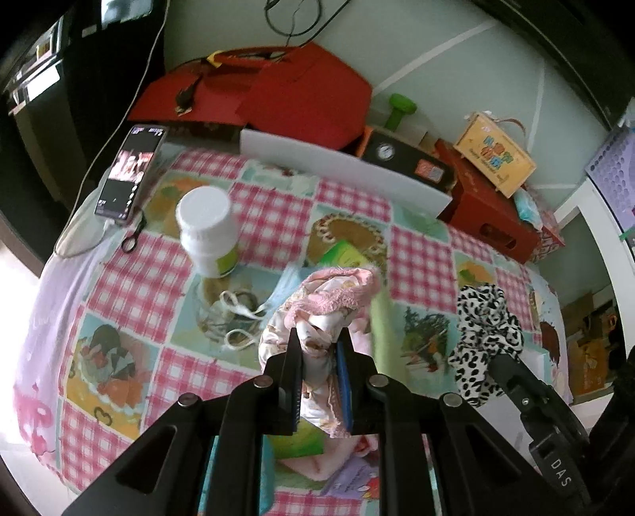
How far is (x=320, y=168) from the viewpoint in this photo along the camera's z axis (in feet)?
1.283

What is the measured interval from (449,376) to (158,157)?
0.557m

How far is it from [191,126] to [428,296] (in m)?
0.615

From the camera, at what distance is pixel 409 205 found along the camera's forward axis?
16.48 inches

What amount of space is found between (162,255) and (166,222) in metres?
0.048

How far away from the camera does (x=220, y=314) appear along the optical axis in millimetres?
245

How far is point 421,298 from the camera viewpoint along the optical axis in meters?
0.310

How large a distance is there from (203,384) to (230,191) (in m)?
0.252

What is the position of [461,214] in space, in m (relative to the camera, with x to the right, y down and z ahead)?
(0.309, -0.125, 0.443)

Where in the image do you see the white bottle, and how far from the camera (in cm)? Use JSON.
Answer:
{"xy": [208, 234], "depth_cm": 18.4}

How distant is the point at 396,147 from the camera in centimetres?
34.7

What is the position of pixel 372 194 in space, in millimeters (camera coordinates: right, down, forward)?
(100, -141, 413)

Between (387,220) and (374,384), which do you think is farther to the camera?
(387,220)

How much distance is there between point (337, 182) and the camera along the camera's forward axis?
1.215ft

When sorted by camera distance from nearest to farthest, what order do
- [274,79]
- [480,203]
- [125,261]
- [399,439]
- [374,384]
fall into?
1. [399,439]
2. [374,384]
3. [125,261]
4. [274,79]
5. [480,203]

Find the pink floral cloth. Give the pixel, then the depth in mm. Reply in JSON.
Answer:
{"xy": [317, 313], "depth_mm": 106}

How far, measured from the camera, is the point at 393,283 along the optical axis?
31.1 centimetres

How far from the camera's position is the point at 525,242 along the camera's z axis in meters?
0.467

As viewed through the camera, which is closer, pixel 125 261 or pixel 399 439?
pixel 399 439
